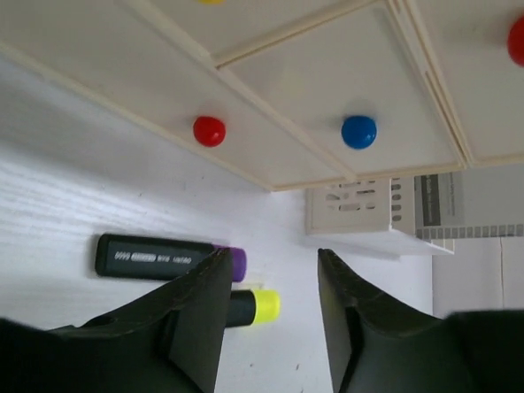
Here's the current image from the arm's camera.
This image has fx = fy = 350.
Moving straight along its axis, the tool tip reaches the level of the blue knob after 0.069 m.
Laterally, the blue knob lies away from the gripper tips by 0.045 m to the right.
